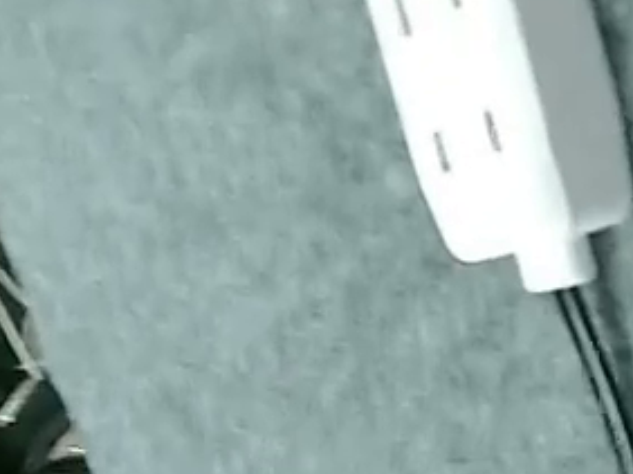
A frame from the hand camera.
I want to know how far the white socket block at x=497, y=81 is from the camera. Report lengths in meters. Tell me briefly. Roughly 0.152m from the viewpoint.
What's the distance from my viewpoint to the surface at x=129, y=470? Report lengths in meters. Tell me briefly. Its depth is about 0.362m.
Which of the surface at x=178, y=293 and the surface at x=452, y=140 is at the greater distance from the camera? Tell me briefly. The farther one is the surface at x=178, y=293.
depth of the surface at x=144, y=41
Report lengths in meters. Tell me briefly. Roughly 0.269m from the viewpoint.
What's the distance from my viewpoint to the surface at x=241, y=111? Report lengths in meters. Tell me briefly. Looks like 0.242m.
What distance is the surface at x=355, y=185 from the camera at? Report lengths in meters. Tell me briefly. Around 0.213m.
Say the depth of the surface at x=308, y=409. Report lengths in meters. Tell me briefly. That's 0.251m.
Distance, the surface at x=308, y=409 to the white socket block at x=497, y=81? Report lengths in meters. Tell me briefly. 0.122m or so.
